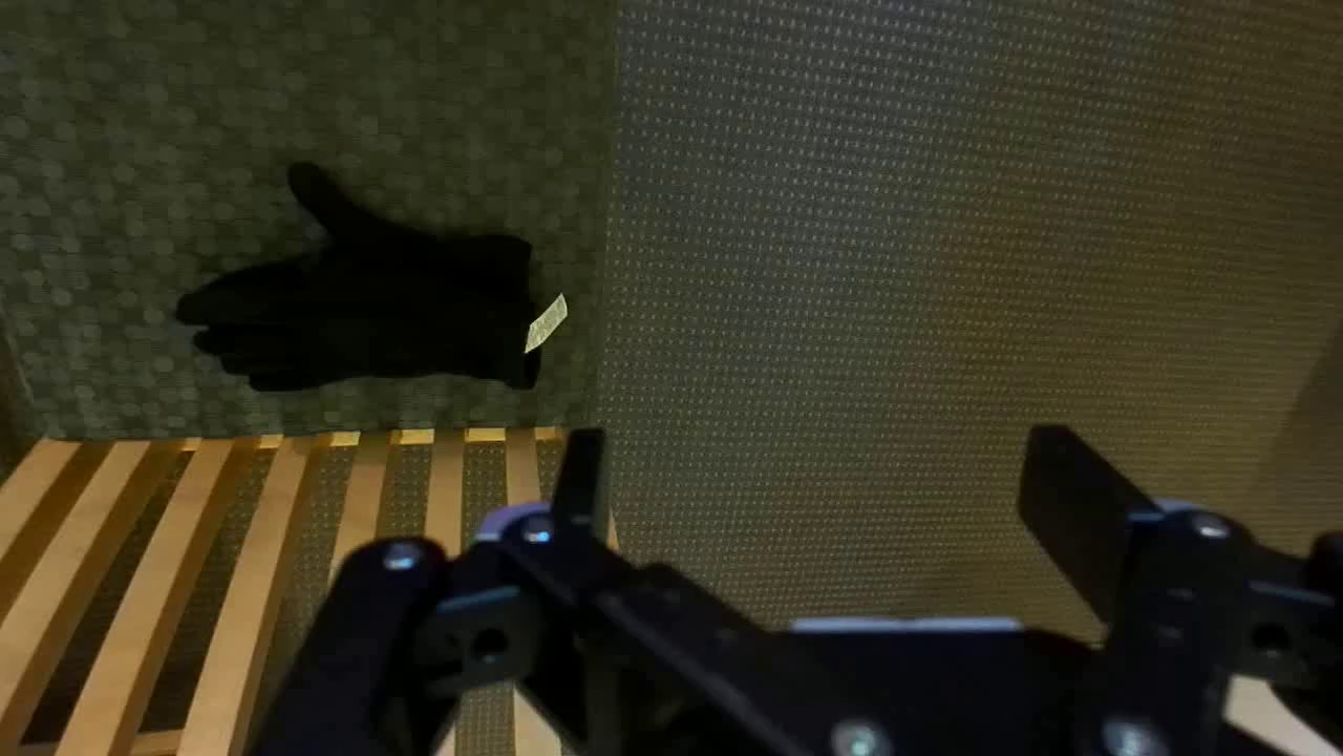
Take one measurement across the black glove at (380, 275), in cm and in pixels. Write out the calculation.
Actual size: about 22.3 cm
Opposite edges: (219, 277), (526, 275)
Size in pixels = sqrt((526 - 219)^2 + (277 - 275)^2) = 307 px
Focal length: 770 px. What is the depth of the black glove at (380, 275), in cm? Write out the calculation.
Depth = focal length * actual size / size in pixels = 770 * 22.3 / 307 = 55.9 cm
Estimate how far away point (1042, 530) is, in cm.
15.4
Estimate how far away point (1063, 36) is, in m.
1.363
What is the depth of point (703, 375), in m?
1.519
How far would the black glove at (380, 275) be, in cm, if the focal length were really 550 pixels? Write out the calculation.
Depth = focal length * actual size / size in pixels = 550 * 22.3 / 307 = 40.0 cm
